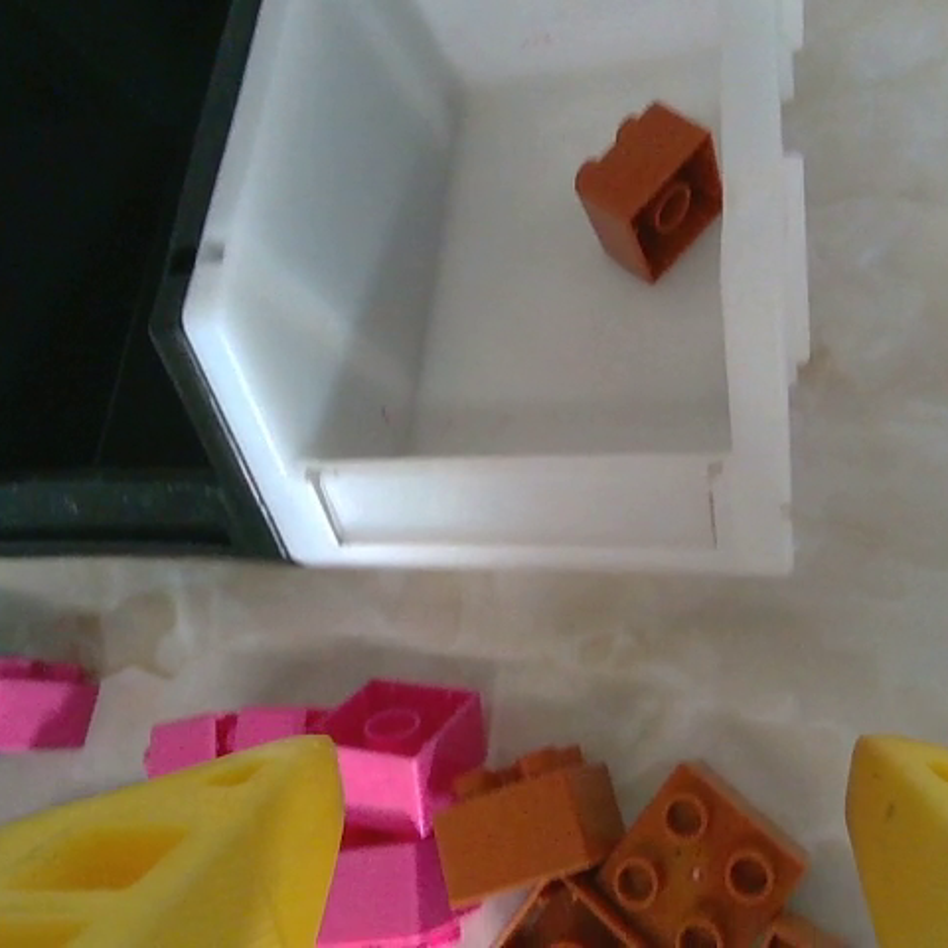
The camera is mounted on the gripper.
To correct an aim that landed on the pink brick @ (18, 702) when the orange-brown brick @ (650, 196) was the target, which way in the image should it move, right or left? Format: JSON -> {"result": "right"}
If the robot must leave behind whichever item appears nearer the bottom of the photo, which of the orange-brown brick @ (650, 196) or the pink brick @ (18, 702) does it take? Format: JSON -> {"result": "the orange-brown brick"}
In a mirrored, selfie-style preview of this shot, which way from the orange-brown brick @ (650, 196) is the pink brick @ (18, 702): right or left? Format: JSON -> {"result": "right"}
